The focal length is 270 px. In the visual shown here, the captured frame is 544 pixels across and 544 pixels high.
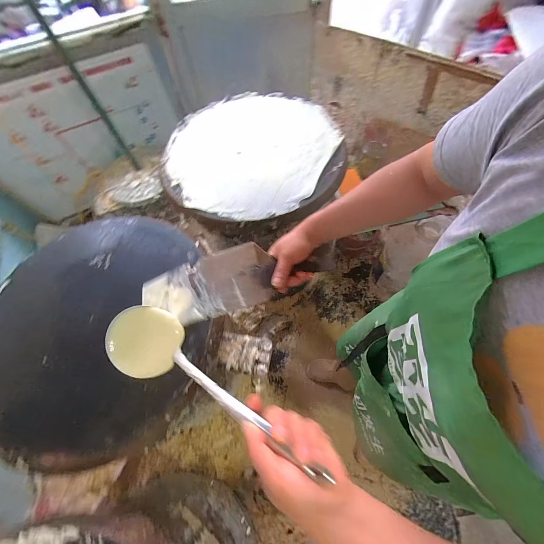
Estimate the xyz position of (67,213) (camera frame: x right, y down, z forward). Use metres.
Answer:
(-1.329, -0.382, 1.751)

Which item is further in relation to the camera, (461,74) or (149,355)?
(461,74)

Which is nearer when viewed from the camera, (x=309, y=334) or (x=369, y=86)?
(x=369, y=86)

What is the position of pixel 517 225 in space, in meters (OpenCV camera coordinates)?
(0.172, -0.032, 0.189)

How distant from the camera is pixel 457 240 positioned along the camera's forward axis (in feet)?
0.80

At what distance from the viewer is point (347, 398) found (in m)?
1.26

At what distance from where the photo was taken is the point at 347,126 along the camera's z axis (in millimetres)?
1172

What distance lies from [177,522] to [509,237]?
36.61 inches

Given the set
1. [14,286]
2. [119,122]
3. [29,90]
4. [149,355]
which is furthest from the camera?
[119,122]

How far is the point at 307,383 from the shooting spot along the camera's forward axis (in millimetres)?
1328

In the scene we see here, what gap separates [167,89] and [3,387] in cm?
149.0

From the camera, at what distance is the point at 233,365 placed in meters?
0.68

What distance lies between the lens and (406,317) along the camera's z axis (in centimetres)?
32.3

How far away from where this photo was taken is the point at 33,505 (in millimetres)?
1003

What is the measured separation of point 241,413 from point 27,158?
72.19 inches

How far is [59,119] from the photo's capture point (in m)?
1.32

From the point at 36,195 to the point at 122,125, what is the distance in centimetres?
68.9

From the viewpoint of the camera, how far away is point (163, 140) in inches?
64.66

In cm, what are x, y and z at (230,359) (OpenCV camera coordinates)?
(-10.6, 22.3, 68.4)

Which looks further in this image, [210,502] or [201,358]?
[210,502]

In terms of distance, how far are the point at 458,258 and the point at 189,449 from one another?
1.27 m

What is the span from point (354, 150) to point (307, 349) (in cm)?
99.1

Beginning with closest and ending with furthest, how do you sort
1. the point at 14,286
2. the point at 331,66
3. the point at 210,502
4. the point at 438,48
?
the point at 14,286 → the point at 210,502 → the point at 331,66 → the point at 438,48
